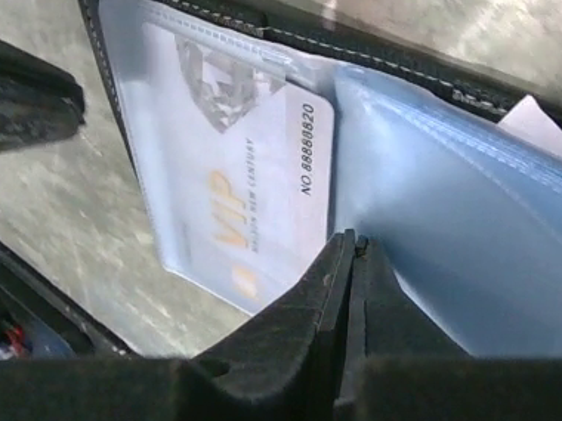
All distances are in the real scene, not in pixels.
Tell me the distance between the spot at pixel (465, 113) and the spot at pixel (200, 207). Roughly 0.094 m in a straight line.
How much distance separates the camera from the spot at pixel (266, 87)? That's 0.143 m.
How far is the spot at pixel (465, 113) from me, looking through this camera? The depth is 0.113 m.
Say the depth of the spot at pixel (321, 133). That's 0.139 m.
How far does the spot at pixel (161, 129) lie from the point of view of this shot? It's 0.177 m away.
